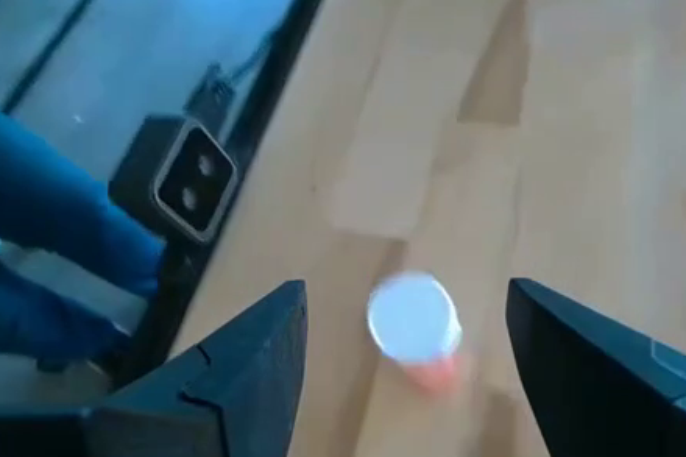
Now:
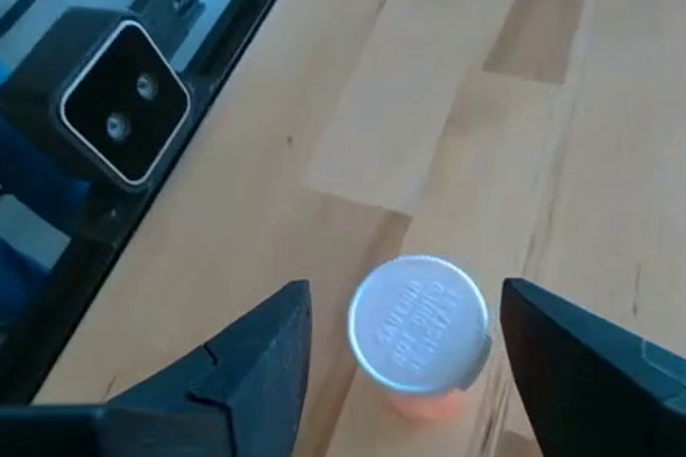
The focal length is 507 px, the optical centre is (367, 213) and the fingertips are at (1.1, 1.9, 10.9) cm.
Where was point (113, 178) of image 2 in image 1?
[189, 236]
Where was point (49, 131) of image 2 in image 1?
[148, 210]
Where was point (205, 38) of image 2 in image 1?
[238, 116]
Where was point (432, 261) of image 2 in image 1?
[421, 276]
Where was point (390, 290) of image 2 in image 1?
[395, 299]
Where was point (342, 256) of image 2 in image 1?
[358, 277]
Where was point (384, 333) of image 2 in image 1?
[396, 329]
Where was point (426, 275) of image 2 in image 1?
[417, 287]
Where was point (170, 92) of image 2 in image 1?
[221, 166]
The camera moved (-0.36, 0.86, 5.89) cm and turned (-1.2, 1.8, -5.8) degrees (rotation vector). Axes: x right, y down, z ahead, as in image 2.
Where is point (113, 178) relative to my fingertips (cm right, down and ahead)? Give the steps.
Match in image 1: (189, 236)
Lens distortion: small
Corrected for the turn = (189, 236) rotated by (1.2, -1.8, 5.8) degrees = (170, 206)
Parallax in x = 170 - 113 = 57 px
Pixels from centre = 170 - 367 = -197 px
Depth = (focal length × move right - pixels from centre × move ahead) / parallax = (507 × (-0.36) - (-197) × 5.89) / 57 = (-182.52 - (-1160.33)) / 57 = 977.81 / 57 = 17.2 cm
Right of the camera = (x - centre x) × depth / focal length = (113 - 367) × 17.2 / 507 = -8.6 cm
Down from the camera = (y - centre y) × depth / focal length = (178 - 213) × 17.2 / 507 = -1.2 cm
From the fingertips = (right, down, depth) - fingertips = (-8.6, -1.2, 17.2) - (1.1, 1.9, 10.9) = (-9.7, -3.1, 6.3) cm
Is that point where the fingertips would close? no
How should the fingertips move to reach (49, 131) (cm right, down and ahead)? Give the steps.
Match in image 1: (148, 210)
Lens distortion: small
Corrected for the turn = (148, 210) rotated by (1.2, -1.8, 5.8) degrees = (131, 176)
Parallax in x = 131 - 49 = 82 px
Pixels from centre = 131 - 367 = -236 px
Depth = (focal length × move right - pixels from centre × move ahead) / parallax = (507 × (-0.36) - (-236) × 5.89) / 82 = (-182.52 - (-1390.04)) / 82 = 1207.52 / 82 = 14.7 cm
Right of the camera = (x - centre x) × depth / focal length = (49 - 367) × 14.7 / 507 = -9.2 cm
Down from the camera = (y - centre y) × depth / focal length = (131 - 213) × 14.7 / 507 = -2.4 cm
From the fingertips = (right, down, depth) - fingertips = (-9.2, -2.4, 14.7) - (1.1, 1.9, 10.9) = (-10.3, -4.3, 3.8) cm
Is that point where the fingertips would close? no
